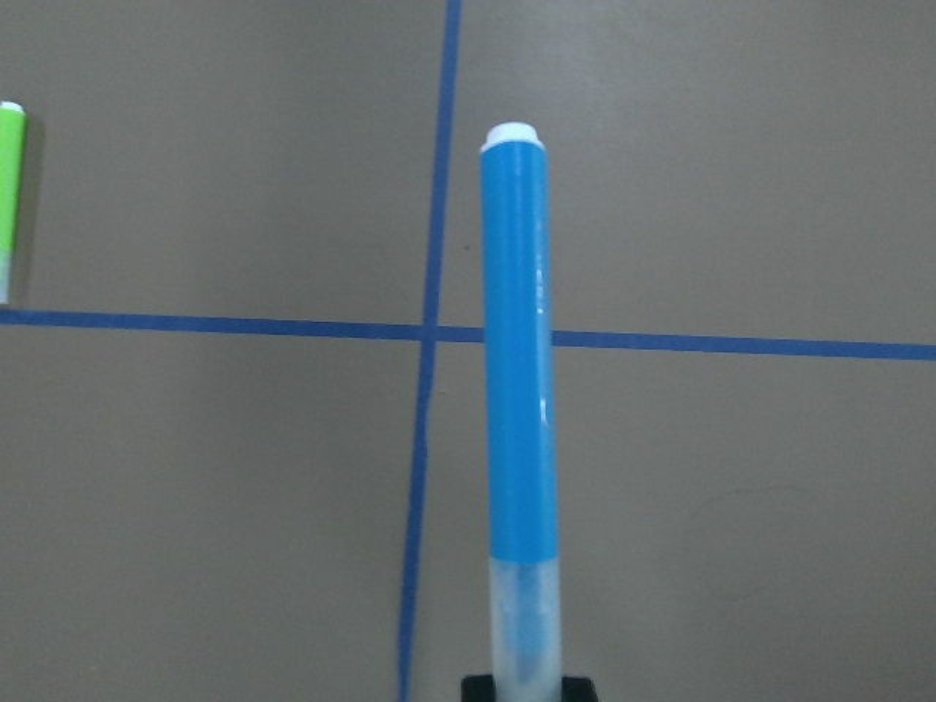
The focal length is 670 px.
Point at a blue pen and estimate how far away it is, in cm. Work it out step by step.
Position in the image: (515, 183)
Endpoints: (488, 413), (552, 411)
Apparent size = sqrt((552 - 488)^2 + (413 - 411)^2) = 64 px
True size ≈ 1.4 cm
Depth = focal length * true size / apparent size = 670 * 1.4 / 64 = 14.7 cm
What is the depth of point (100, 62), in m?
0.450
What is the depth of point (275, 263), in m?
0.446
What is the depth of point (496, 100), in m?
0.442
